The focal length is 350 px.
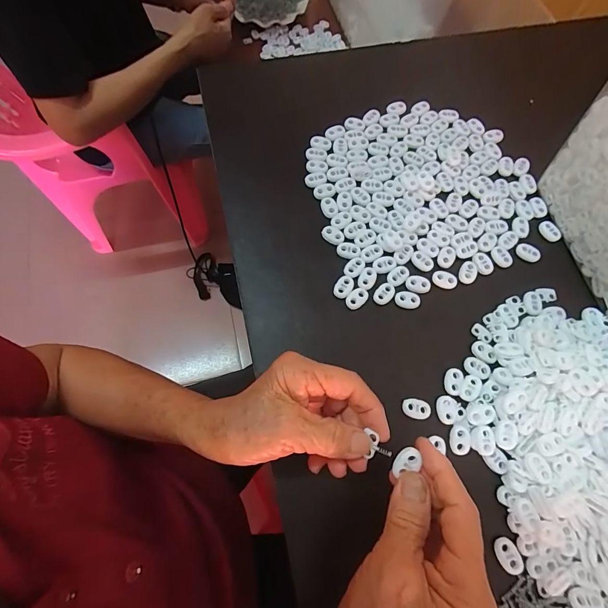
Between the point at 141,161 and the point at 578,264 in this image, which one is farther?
the point at 141,161

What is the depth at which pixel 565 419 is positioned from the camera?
0.885 ft

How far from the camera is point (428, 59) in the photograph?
42.8cm

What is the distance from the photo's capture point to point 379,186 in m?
0.360

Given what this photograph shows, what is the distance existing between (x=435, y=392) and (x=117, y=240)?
50.12 inches

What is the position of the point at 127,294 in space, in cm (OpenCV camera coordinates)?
(-58.4, -3.0, 116.3)

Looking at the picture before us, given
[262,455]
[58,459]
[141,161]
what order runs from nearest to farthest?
[262,455], [58,459], [141,161]

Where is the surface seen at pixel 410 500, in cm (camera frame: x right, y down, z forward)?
(6.4, 11.9, 21.2)

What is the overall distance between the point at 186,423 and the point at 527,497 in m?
0.255

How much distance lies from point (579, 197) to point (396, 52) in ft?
0.895

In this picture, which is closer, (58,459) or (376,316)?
(58,459)

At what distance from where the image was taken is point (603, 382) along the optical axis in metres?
0.276

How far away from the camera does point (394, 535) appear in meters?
0.197

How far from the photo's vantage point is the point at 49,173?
880 millimetres

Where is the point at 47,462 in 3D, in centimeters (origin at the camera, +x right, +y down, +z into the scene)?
(-17.2, 10.6, 23.6)

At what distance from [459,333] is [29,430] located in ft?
1.102

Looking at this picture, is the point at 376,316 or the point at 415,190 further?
the point at 415,190

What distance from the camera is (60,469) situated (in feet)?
0.792

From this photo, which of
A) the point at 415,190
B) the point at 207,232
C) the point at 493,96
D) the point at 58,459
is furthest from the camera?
the point at 207,232

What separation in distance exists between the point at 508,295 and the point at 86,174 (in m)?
0.963

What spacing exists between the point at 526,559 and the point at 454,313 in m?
0.192

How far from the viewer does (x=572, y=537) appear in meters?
0.256

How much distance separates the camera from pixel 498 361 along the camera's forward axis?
0.301m
